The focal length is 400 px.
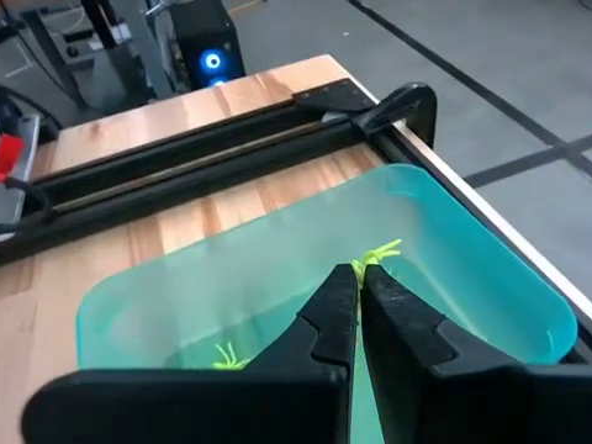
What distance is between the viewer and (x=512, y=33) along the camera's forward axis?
7.483 ft

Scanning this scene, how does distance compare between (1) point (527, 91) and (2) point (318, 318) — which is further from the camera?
(1) point (527, 91)

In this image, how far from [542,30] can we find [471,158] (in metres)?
1.37

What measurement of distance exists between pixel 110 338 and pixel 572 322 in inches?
7.60

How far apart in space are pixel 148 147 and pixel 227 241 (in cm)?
19.0

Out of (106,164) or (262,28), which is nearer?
(106,164)

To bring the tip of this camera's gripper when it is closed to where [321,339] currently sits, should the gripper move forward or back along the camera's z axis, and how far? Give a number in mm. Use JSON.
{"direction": "back", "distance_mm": 42}

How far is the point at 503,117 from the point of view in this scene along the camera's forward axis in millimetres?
1716

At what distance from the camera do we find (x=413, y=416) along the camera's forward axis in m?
0.06

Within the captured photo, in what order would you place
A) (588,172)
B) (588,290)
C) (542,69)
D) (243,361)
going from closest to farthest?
(243,361), (588,290), (588,172), (542,69)

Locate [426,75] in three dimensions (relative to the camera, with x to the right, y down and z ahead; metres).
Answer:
(0.699, -0.784, 2.085)

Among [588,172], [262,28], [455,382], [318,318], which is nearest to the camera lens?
[455,382]

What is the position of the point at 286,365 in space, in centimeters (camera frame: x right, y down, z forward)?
(-0.1, 2.1, 5.8)

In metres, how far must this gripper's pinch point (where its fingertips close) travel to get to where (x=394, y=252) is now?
0.15

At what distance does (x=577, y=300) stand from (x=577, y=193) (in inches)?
56.61

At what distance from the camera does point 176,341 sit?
23.7 cm

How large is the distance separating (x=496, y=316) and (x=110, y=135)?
1.292ft

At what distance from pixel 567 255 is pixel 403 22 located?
6.713ft

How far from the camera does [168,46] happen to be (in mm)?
1554

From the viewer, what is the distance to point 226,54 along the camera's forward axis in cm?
158.0

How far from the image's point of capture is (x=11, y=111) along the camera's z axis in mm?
423

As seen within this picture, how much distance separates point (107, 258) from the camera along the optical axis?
0.30m

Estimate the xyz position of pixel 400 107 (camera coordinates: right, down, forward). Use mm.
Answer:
(86, -94, 323)

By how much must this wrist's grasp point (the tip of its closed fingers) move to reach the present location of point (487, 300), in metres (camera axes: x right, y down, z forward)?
(0.080, 0.023, 0.092)

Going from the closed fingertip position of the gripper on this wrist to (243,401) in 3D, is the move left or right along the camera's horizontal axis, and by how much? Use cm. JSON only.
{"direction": "left", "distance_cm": 2.4}

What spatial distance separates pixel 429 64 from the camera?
85.37 inches
